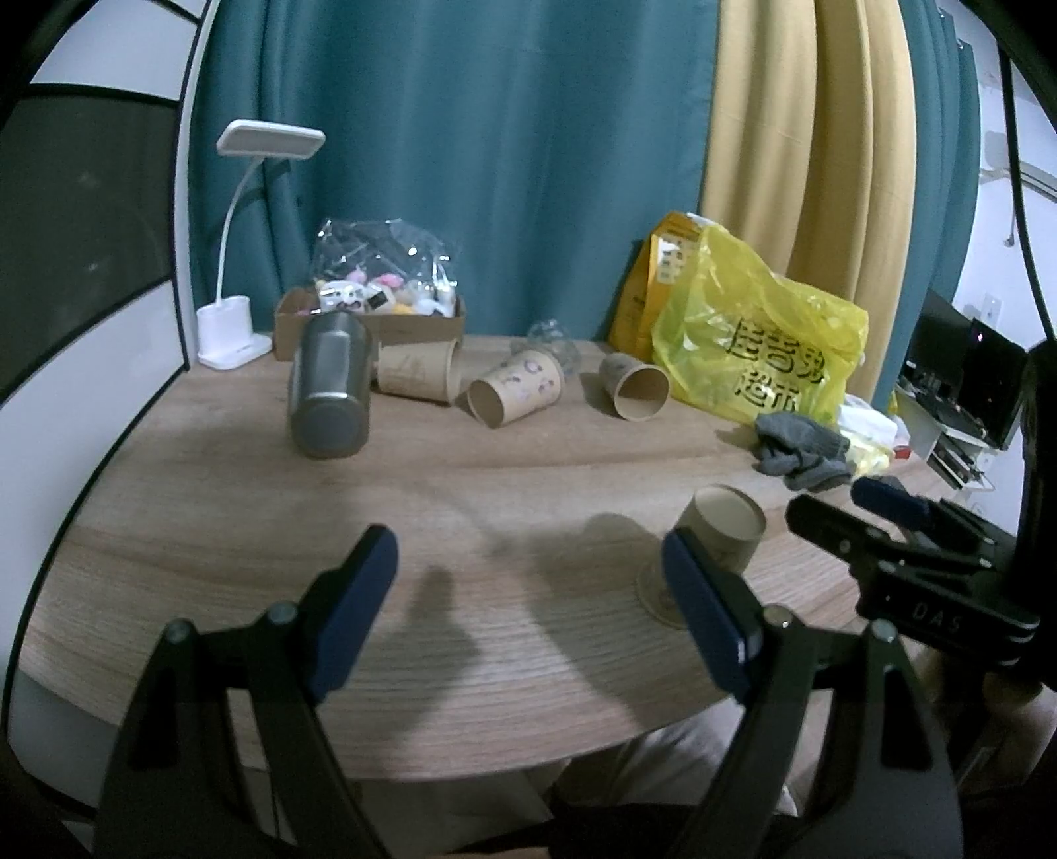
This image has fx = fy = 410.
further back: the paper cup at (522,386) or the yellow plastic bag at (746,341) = yellow plastic bag
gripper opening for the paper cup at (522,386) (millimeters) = 58
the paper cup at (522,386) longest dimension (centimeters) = 10
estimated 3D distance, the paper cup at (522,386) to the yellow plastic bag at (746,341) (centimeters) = 35
